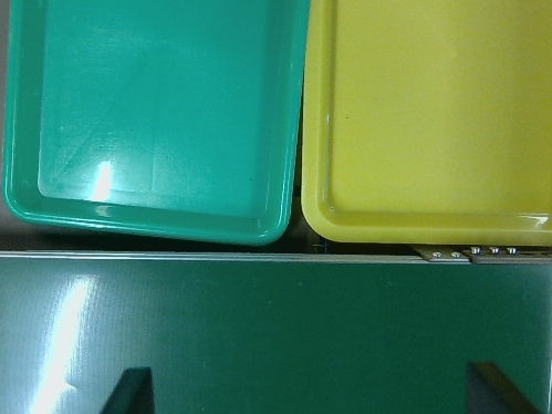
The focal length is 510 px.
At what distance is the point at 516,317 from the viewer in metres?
0.415

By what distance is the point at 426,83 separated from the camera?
0.457 meters

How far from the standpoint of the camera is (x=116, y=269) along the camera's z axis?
40.9cm

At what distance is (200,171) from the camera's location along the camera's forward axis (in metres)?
0.464

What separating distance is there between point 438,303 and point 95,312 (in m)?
0.273

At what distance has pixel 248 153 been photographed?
46.1 centimetres

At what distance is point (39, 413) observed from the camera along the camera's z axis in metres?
0.425

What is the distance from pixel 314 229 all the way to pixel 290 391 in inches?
5.24

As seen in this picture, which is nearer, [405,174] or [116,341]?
[116,341]

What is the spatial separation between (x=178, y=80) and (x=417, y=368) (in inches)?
12.42

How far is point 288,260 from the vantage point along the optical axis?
0.409 meters

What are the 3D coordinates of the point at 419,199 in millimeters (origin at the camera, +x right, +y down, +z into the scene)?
(131, -7, 470)

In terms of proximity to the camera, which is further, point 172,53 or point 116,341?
point 172,53

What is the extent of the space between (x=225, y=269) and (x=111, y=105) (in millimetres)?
182

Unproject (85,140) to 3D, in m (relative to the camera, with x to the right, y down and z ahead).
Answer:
(-0.171, -0.060, 0.458)

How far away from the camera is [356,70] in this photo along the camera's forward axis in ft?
1.490

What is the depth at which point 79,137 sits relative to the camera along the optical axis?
18.03 inches

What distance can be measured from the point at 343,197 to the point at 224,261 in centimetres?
13.0

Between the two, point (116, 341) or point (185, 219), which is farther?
point (185, 219)

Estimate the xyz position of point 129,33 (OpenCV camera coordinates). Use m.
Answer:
(-0.129, -0.153, 0.447)

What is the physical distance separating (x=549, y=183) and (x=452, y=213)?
90 millimetres
